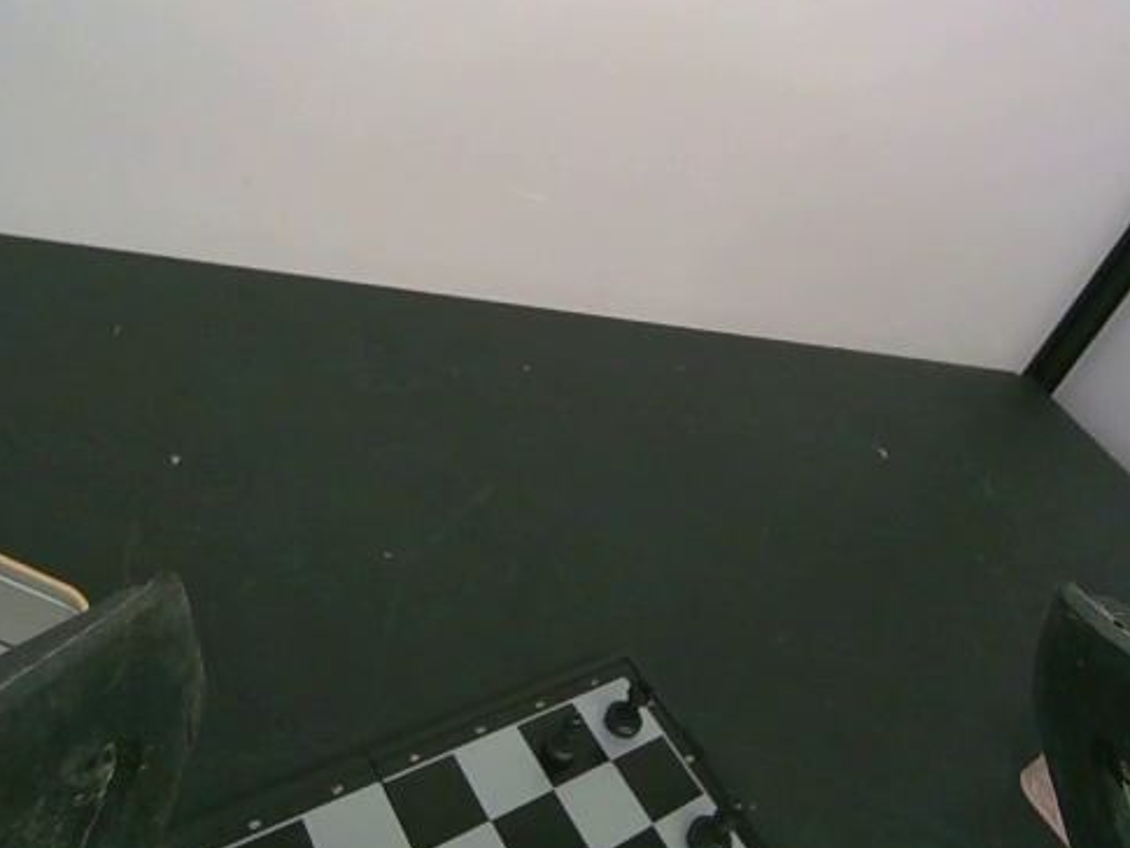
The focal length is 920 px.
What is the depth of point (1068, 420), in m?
0.91
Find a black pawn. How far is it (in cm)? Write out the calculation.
Location: (560, 746)
Endpoints: (545, 767), (584, 724)
Size in the image = √((584 - 545)² + (767 - 724)²) = 58 px
Real size ≈ 2.5 cm
Distance from the camera = focal length × real size / size in the image = 920 × 2.5 / 58 = 39.7 cm
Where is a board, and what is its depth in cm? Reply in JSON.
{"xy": [453, 804], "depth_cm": 35.8}
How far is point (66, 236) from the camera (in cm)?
60.2
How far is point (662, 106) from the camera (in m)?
0.68
